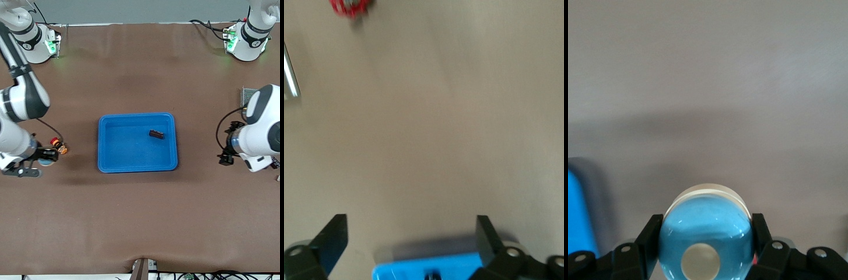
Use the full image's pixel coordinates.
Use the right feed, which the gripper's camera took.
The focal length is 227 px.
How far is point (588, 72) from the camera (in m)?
0.267
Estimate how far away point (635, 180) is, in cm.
29.0
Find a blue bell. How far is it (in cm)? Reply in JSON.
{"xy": [707, 236], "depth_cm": 11.9}
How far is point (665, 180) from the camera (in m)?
0.289
